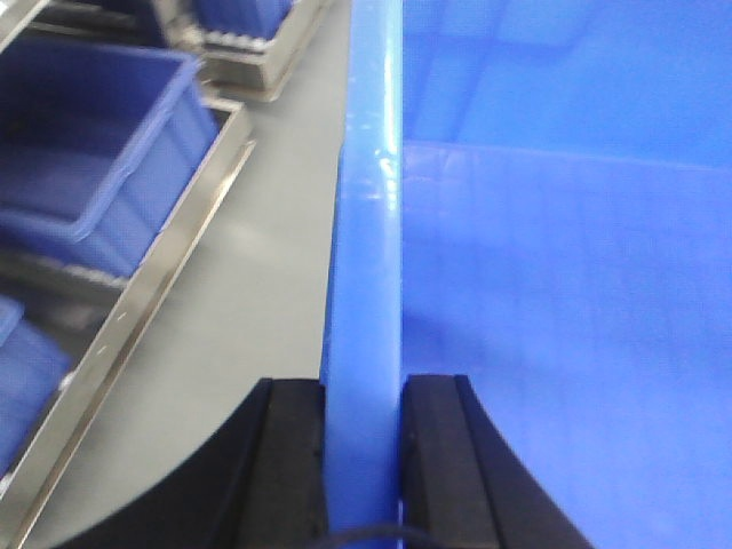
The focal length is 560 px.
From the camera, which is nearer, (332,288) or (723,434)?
(332,288)

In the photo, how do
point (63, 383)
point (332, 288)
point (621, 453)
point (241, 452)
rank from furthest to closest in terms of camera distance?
point (63, 383)
point (621, 453)
point (332, 288)
point (241, 452)

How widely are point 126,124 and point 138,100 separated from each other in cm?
10.1

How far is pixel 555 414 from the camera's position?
0.271m

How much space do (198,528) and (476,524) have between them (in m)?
0.034

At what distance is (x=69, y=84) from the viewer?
4.166 feet

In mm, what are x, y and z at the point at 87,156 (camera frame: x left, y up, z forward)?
(601, 218, 1296)

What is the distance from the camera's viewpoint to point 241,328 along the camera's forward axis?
1.023 meters

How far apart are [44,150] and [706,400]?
1395 mm

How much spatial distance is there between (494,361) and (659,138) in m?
0.158

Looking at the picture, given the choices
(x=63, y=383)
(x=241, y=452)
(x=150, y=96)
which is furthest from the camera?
(x=150, y=96)

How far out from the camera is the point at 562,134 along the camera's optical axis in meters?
0.318

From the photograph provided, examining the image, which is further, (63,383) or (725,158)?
(63,383)

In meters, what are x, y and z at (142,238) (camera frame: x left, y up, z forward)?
(0.364, 0.023, 0.988)

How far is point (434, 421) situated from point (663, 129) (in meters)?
0.283

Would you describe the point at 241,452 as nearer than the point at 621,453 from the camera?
Yes

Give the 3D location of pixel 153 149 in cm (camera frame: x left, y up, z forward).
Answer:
(34.2, 17.7, 98.2)

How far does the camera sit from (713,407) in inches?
11.61

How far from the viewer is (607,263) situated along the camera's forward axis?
1.015 ft

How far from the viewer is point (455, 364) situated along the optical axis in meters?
0.281

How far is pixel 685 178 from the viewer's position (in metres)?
0.330

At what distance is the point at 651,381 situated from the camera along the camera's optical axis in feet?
0.939

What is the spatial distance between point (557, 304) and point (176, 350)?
0.845m
